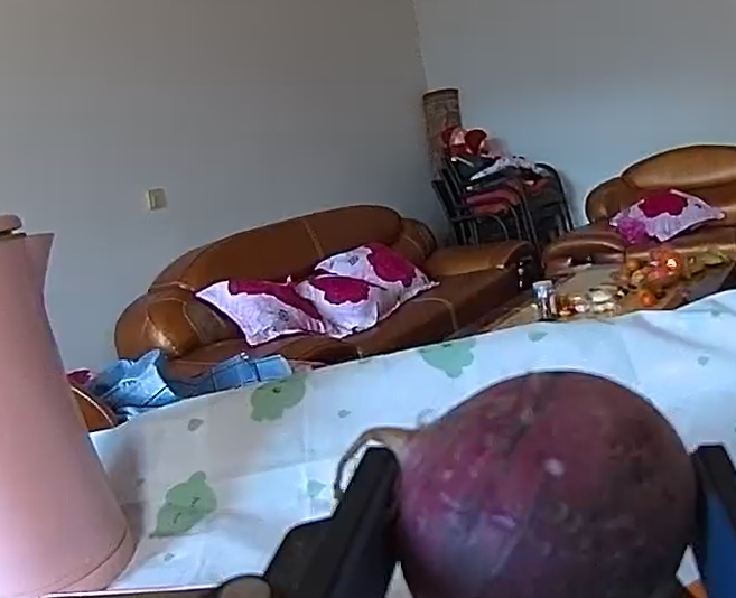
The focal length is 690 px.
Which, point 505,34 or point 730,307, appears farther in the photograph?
point 505,34

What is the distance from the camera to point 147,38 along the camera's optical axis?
117.00 inches

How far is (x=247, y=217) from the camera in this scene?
3420 mm

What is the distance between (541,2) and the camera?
14.018ft

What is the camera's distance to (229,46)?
339.0cm

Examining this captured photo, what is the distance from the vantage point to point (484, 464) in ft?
0.309

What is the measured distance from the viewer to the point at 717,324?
1.502 ft

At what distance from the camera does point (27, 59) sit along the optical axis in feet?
8.093

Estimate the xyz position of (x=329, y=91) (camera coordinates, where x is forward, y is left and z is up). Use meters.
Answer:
(4.008, 0.265, 1.234)

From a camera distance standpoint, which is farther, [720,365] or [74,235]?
[74,235]

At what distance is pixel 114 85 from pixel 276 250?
3.535ft

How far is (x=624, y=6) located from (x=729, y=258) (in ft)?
7.425

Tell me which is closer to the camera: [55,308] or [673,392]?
[673,392]

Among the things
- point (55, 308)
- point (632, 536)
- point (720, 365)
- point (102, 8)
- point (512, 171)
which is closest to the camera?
point (632, 536)

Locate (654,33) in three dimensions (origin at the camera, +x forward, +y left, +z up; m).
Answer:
(3.889, -1.772, 1.736)

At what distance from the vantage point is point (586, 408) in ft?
0.315

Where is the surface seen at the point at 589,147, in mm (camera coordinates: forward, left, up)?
(4298, -1446, 1017)

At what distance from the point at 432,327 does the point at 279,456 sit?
2397mm

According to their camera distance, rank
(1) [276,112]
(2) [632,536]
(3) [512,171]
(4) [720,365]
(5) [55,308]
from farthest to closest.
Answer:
1. (3) [512,171]
2. (1) [276,112]
3. (5) [55,308]
4. (4) [720,365]
5. (2) [632,536]

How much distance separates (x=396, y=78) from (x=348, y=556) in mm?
4731

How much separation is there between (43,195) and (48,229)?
0.135 meters

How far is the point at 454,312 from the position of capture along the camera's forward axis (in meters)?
2.978

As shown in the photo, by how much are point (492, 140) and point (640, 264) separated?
264.0 centimetres
